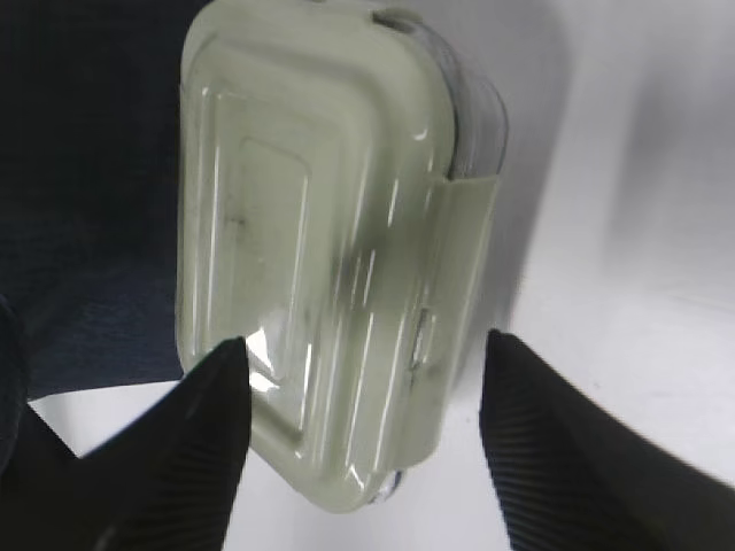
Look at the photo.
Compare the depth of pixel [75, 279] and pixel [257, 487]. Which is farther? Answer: pixel [257, 487]
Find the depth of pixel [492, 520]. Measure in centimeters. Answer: 20.6
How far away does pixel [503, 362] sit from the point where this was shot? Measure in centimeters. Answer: 10.3
